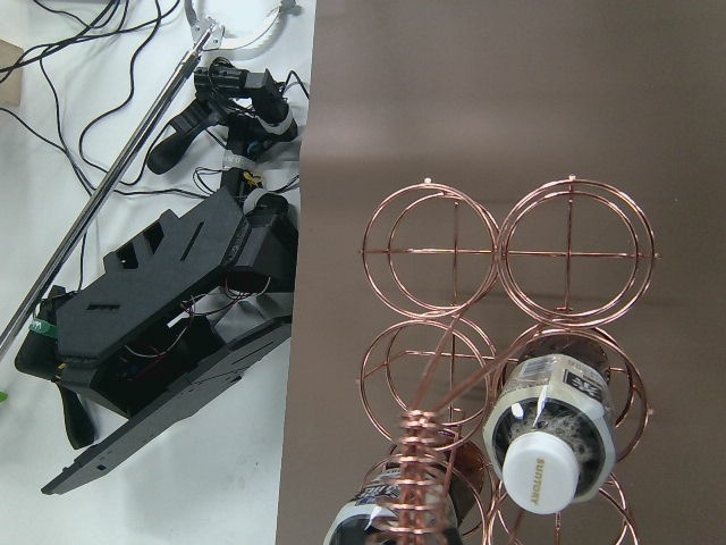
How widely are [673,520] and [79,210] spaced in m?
0.822

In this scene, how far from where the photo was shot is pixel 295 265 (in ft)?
1.962

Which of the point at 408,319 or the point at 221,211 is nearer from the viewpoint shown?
the point at 408,319

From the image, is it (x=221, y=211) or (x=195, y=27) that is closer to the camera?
(x=221, y=211)

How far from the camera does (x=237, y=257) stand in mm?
538

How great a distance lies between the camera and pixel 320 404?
54.4 centimetres

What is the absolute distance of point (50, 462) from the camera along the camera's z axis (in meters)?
0.810

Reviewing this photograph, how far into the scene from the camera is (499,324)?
0.483 metres

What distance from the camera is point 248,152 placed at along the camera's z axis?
0.655 meters

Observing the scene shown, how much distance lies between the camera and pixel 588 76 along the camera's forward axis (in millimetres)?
458

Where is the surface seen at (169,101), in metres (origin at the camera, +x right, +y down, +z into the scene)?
(-0.258, -0.231, 0.700)

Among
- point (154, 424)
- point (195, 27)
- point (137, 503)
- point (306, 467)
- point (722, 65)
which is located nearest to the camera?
point (722, 65)

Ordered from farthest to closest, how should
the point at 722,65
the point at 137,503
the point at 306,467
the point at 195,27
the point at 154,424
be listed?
the point at 137,503
the point at 195,27
the point at 154,424
the point at 306,467
the point at 722,65

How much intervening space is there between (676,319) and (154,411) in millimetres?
508

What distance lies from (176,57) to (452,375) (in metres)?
0.576

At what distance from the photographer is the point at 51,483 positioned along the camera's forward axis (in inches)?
24.23

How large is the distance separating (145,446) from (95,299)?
27.5cm

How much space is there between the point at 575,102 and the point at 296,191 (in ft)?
1.121

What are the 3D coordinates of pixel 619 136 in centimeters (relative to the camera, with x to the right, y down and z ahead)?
(21.8, -11.8, 44.9)

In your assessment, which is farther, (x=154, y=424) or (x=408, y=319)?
(x=154, y=424)

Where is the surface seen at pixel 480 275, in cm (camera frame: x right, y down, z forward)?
(10.8, 0.0, 48.9)

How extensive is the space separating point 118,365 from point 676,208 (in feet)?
1.900

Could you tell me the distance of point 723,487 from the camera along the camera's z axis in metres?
0.423
